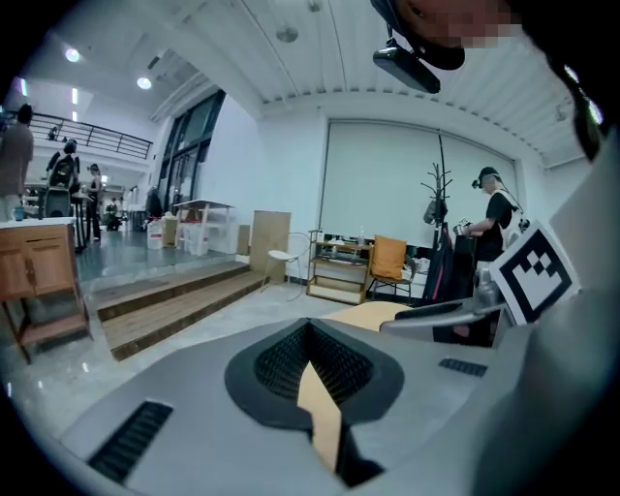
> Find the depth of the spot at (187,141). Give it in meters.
Approximately 2.959 meters
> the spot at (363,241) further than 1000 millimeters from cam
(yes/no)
Yes
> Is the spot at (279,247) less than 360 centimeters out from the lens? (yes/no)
Yes
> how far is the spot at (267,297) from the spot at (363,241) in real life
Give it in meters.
Approximately 1.188 meters
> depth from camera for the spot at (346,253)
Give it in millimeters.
Approximately 2015 millimeters
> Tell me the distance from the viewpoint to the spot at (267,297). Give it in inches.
Approximately 59.9 inches
